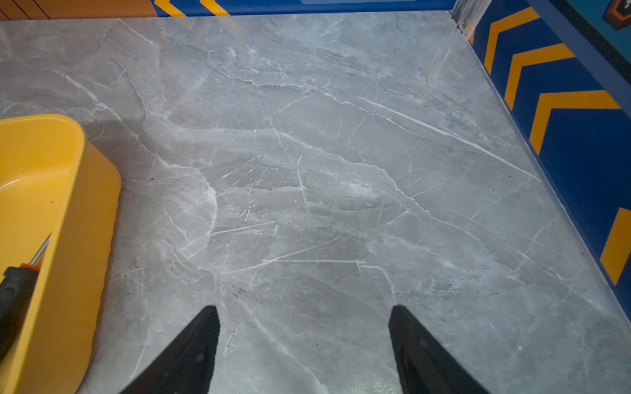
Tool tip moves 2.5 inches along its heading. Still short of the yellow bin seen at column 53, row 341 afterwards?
No
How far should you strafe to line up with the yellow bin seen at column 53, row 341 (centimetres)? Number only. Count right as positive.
-16.9
